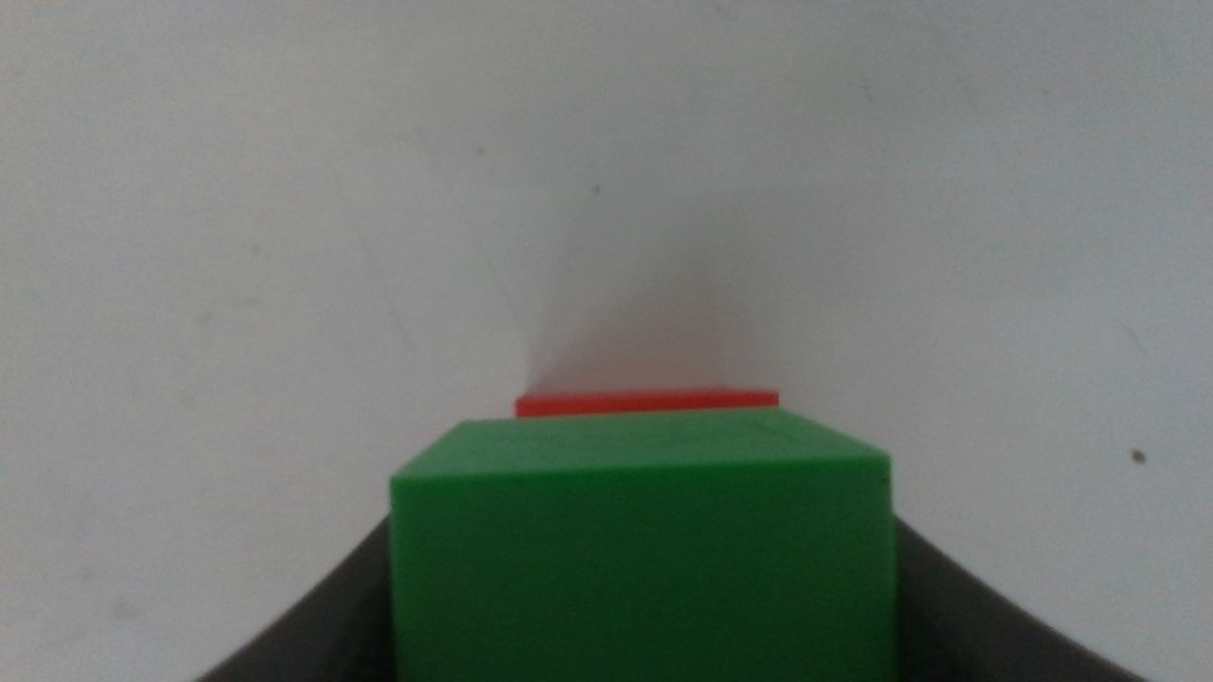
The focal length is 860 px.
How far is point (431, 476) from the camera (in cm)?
9.2
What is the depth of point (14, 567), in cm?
19.7
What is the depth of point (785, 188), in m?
0.207
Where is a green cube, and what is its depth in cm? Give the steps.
Position in the image: (633, 548)
Edge pixels: (393, 545), (891, 545)
Apparent size = 891 − 393 = 498 px
Physical size ≈ 5.5 cm
Depth = focal length × physical size ÷ apparent size = 860 × 5.5 ÷ 498 = 9.5 cm
